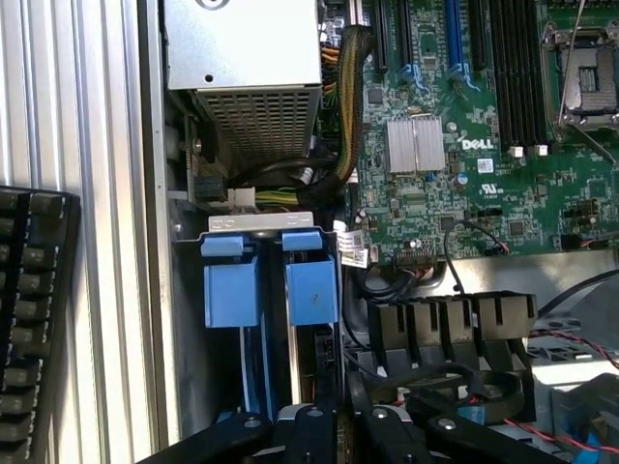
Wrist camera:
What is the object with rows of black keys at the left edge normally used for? It is used for typing text and commands into a computer.
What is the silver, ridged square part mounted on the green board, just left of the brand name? A heatsink
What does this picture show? It shows the inside of an open Dell computer seen from above, with a green circuit board, cables and blue plastic parts, and a black keyboard lying to the left.
between the point seen at <311, 289> and the motherboard seen at <464, 146> which is further from camera
Use a full sentence. Depth comparison of the point seen at <311, 289> and the motherboard seen at <464, 146>: the farther is the motherboard.
